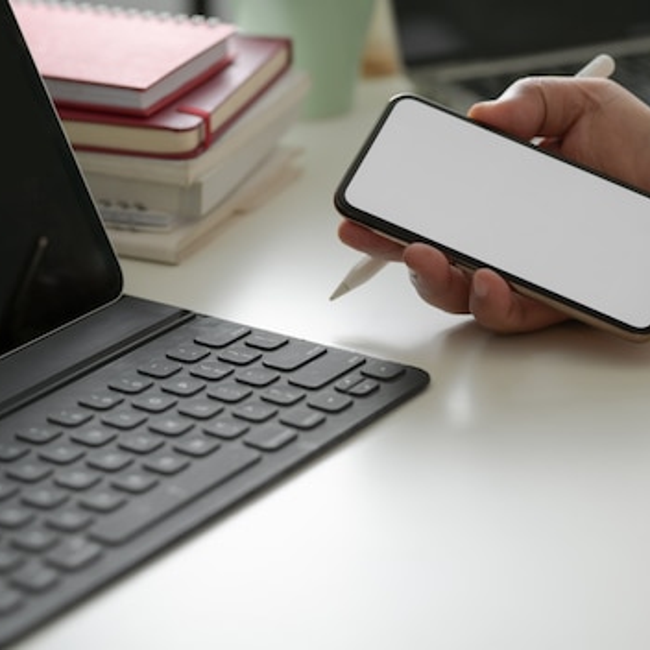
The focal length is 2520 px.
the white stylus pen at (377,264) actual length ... 16.1 cm.
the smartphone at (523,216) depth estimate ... 105.8 cm.
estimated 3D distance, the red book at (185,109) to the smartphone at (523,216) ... 19.0 cm.
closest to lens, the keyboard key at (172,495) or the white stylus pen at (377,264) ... The keyboard key.
